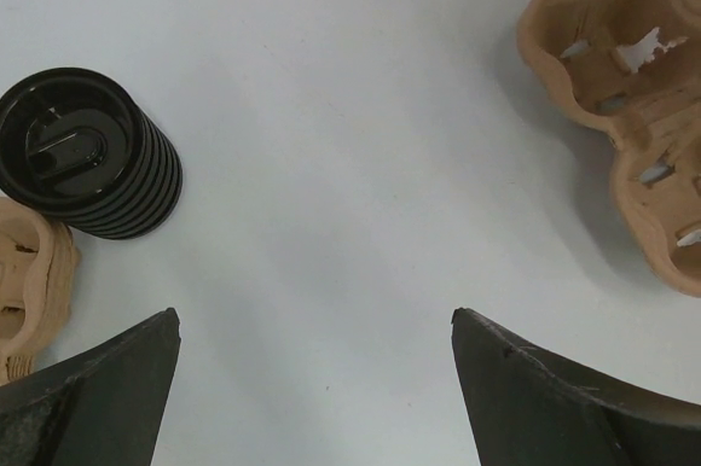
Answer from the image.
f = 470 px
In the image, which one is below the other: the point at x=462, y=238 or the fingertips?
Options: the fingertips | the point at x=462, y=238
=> the fingertips
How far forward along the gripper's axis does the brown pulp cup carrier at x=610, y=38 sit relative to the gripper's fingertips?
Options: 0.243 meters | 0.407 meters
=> 0.243 meters
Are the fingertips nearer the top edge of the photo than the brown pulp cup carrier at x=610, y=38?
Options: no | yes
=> no
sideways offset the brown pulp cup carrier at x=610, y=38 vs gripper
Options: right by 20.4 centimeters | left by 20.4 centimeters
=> right by 20.4 centimeters
